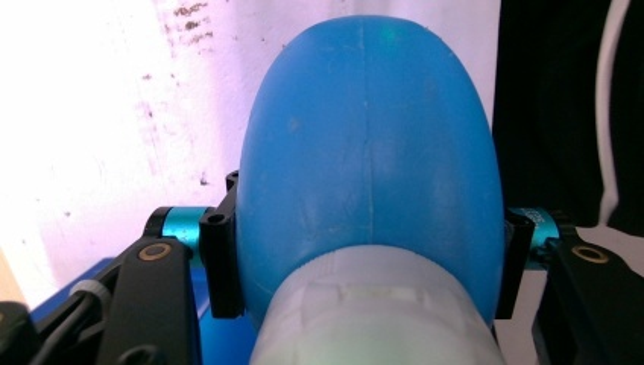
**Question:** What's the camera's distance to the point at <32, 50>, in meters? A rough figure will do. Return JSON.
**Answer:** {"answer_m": 0.28}

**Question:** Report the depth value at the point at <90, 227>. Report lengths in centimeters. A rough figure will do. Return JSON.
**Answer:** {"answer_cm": 34}

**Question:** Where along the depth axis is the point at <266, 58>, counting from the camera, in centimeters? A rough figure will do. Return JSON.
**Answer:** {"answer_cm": 27}

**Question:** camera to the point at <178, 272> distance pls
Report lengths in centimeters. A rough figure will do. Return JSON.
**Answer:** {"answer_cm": 7}

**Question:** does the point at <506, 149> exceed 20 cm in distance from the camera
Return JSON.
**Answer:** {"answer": true}

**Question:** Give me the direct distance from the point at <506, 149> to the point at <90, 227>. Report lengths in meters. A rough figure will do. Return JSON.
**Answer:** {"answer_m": 0.46}

